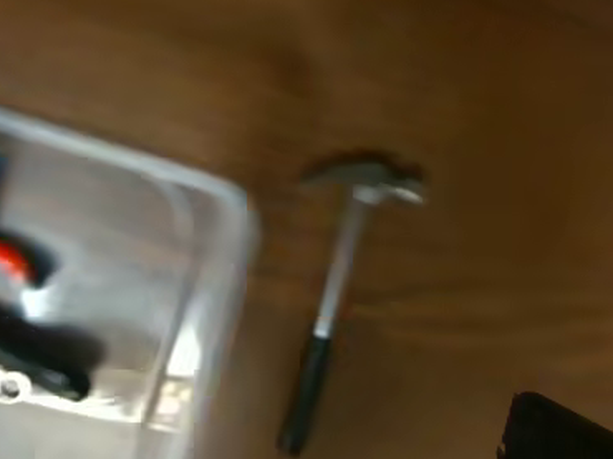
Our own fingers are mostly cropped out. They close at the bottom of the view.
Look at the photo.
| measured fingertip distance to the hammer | 21.5 cm |
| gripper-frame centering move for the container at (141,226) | 5.7 cm left, 4.5 cm down |
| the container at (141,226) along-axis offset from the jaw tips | 20.3 cm |
